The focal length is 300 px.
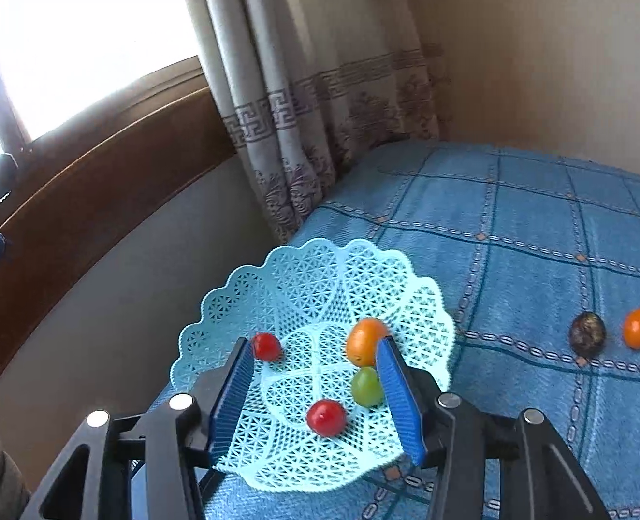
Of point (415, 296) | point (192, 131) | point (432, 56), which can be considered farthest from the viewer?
point (432, 56)

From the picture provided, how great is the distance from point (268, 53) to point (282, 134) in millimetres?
101

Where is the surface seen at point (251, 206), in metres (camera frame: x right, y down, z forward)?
(-0.106, -0.084, 0.448)

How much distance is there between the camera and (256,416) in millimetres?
211

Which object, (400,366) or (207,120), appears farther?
(207,120)

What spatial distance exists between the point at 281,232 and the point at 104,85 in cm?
36.9

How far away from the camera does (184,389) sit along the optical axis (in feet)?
0.65

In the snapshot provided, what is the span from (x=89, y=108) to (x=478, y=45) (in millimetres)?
1132

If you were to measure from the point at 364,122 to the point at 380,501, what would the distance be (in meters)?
0.62

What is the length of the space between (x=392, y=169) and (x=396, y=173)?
16 millimetres

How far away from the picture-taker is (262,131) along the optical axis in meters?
0.33

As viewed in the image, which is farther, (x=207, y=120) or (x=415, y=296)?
(x=207, y=120)

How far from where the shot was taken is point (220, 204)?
40.6 cm

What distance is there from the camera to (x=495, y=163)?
1.325 ft

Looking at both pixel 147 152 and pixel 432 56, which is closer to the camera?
pixel 147 152

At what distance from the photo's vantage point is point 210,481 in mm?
178

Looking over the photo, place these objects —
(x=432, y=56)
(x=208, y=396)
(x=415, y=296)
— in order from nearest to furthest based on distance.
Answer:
(x=208, y=396) < (x=415, y=296) < (x=432, y=56)

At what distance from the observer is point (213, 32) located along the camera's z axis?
10.10 inches

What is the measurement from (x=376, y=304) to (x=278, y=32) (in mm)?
313

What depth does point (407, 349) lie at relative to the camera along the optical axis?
213 mm

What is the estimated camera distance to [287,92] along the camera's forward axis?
301 mm

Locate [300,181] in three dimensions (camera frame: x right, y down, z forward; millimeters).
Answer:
(-24, -100, 369)

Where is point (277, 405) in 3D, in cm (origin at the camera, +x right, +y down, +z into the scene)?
(-3.4, 11.9, 22.2)
